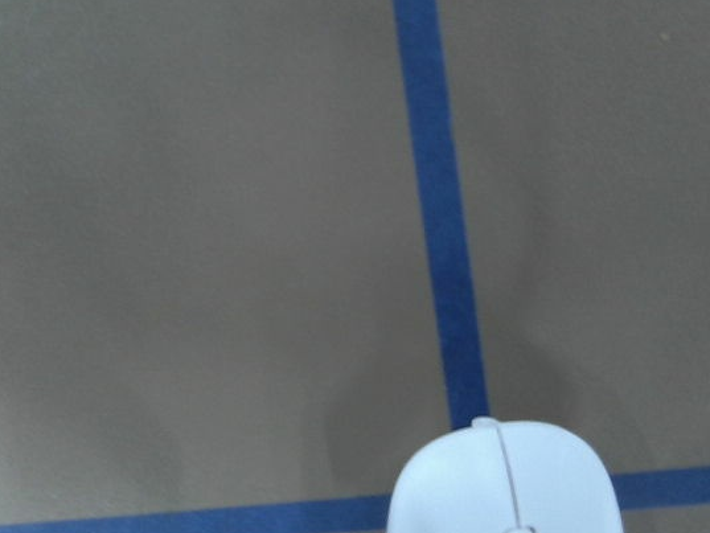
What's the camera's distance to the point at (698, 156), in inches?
5.5
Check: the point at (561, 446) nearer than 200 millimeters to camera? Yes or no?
Yes.
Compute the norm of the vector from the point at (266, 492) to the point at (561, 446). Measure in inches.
3.3
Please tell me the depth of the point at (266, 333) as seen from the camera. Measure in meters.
0.160
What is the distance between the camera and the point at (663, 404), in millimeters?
148
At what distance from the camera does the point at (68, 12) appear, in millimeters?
155
